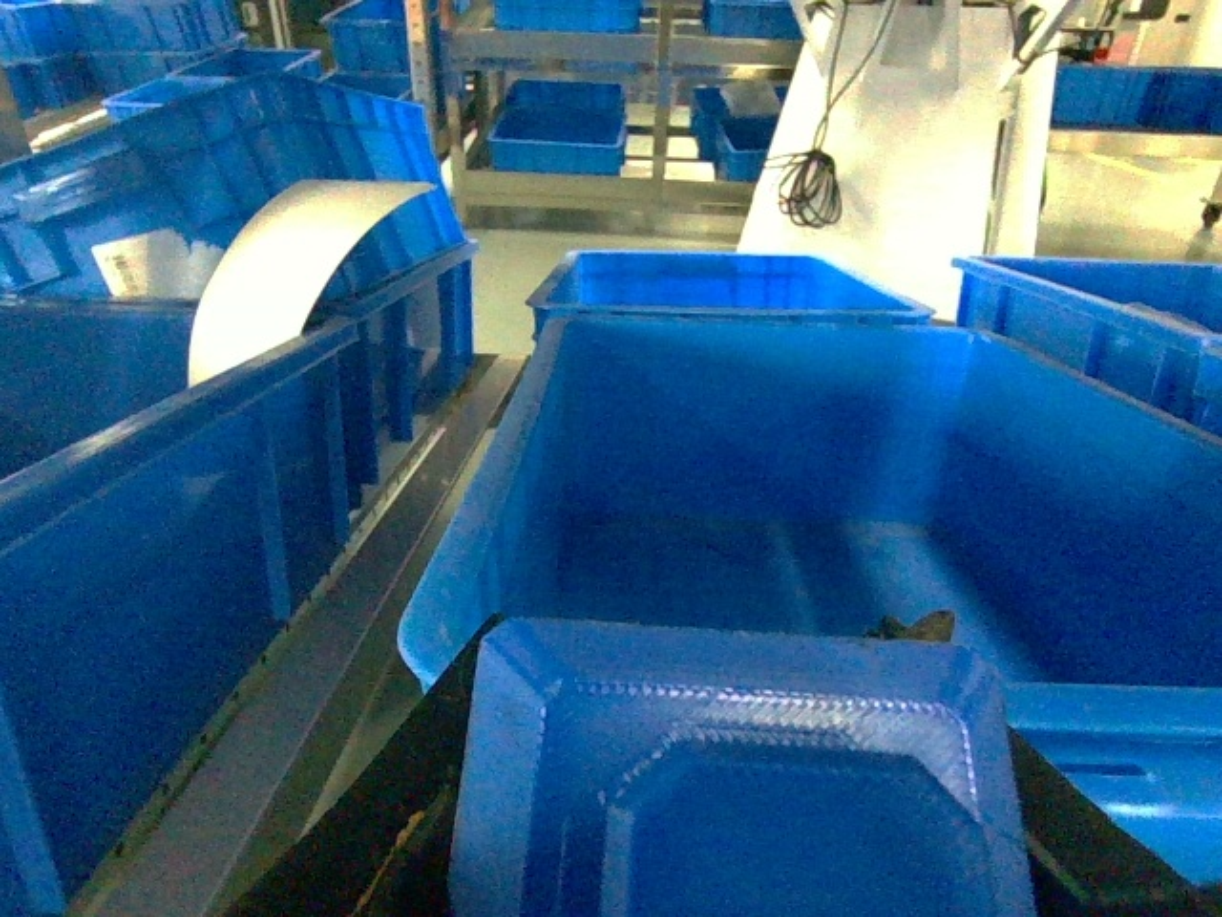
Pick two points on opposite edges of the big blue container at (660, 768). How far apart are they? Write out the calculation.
Physical size ≈ 4.5 cm
Endpoints: (464, 768), (1011, 768)
Size in the image = 1011 - 464 = 547 px
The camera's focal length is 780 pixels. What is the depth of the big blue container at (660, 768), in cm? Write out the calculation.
Distance = focal length * physical size / size in the image = 780 * 4.5 / 547 = 6.4 cm
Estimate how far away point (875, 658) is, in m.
0.065
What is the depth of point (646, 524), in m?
0.595
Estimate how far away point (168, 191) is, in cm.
54.6
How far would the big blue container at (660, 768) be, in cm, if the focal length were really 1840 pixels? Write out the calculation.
Distance = focal length * physical size / size in the image = 1840 * 4.5 / 547 = 15.1 cm
